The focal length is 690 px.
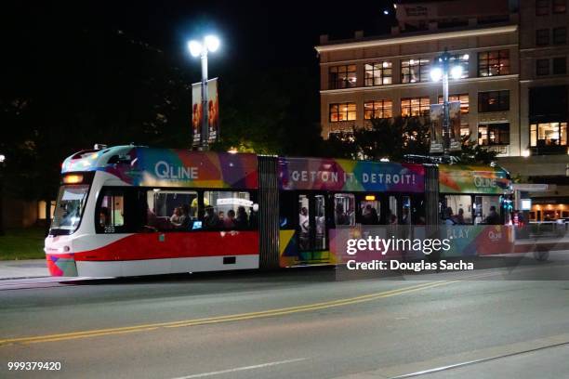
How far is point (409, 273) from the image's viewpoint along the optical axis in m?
20.1

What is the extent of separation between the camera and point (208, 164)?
1894cm

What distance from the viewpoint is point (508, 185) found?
89.1ft

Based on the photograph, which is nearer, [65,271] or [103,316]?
[103,316]

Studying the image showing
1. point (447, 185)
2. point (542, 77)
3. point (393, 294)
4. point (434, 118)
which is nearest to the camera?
point (393, 294)

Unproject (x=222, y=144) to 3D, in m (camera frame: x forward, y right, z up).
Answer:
(37.97, -3.40, 2.48)

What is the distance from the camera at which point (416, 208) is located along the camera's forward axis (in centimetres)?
2383

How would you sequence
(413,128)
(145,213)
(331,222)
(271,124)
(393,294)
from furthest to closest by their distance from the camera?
(413,128) → (271,124) → (331,222) → (145,213) → (393,294)

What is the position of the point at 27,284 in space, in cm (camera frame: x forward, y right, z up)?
(1758, -654, -243)

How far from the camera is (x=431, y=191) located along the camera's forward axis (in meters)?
24.4

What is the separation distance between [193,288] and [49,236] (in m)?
4.04

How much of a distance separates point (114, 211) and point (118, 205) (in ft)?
0.54

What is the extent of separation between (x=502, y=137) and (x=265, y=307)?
61.6 meters

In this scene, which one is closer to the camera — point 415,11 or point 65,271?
point 65,271

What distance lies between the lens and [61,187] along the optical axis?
1794 cm

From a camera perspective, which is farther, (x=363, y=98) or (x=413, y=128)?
(x=363, y=98)

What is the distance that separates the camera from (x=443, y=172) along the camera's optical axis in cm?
2498

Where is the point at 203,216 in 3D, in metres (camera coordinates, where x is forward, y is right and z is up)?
(18.67, -2.20, -0.74)

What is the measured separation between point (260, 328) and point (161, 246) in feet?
25.0

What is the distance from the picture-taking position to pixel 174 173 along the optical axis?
1817 centimetres

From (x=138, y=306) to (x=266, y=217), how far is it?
7396 mm

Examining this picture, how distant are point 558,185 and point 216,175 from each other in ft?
183

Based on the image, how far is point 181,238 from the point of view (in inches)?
712
